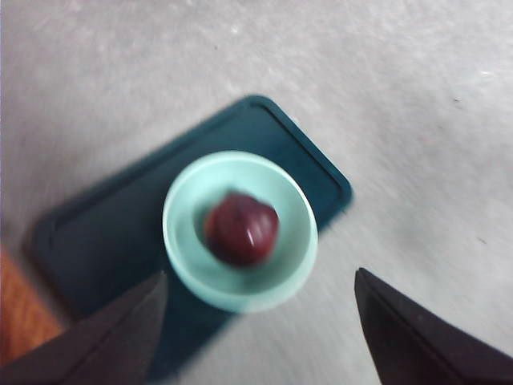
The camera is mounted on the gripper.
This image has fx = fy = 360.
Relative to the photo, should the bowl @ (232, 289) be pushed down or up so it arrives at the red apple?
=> up
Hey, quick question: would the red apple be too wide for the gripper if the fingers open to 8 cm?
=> Nope
